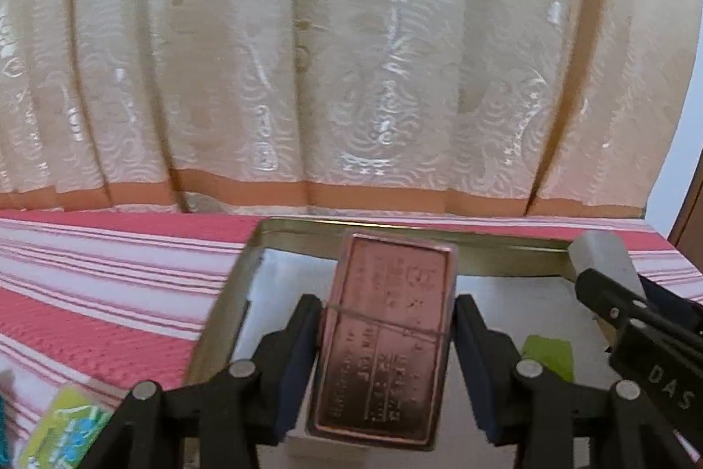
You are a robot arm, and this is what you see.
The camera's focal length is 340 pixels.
<question>Tell me if the embossed metal case located at (385, 338) is wider than 0.03 metres.</question>
<answer>Yes</answer>
<question>Work out how far the embossed metal case located at (385, 338) is from the white plug-in charger located at (601, 254). In m, please. No need to be exact. Digits only.</question>
<answer>0.13</answer>
